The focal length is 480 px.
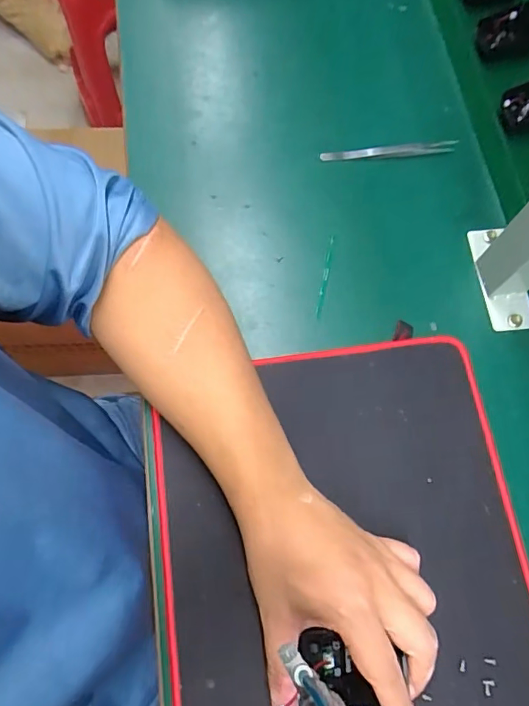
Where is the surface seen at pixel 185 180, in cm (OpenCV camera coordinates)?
(-7.7, -16.7, 46.6)

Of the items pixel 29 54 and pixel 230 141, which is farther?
pixel 29 54

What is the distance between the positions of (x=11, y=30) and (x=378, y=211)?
1320 millimetres

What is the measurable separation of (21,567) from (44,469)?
51 mm

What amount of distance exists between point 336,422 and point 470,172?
0.272m

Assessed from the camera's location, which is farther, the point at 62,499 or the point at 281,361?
the point at 281,361

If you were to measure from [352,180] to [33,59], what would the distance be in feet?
4.113

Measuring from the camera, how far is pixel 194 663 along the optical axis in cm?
33.7

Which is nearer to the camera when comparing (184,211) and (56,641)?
(56,641)

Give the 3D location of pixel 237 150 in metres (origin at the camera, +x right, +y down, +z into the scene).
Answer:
(-0.026, -0.198, 0.467)

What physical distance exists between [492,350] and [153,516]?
309 mm

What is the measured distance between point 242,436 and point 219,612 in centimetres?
13.1

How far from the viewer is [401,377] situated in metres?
0.397

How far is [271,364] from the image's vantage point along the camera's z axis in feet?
1.324

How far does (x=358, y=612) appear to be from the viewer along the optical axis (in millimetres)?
279

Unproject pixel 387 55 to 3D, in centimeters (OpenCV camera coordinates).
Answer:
(14.0, -34.0, 54.7)

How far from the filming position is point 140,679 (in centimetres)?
39.8

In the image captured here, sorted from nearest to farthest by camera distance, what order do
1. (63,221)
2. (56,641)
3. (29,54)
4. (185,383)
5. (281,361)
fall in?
1. (56,641)
2. (63,221)
3. (185,383)
4. (281,361)
5. (29,54)

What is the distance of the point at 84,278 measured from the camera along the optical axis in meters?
0.316

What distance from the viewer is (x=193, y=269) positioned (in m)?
0.344

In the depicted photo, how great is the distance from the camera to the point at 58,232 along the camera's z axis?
297 millimetres

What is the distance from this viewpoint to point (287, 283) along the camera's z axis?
1.406 ft

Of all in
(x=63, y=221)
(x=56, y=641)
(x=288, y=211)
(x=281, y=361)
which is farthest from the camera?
(x=288, y=211)
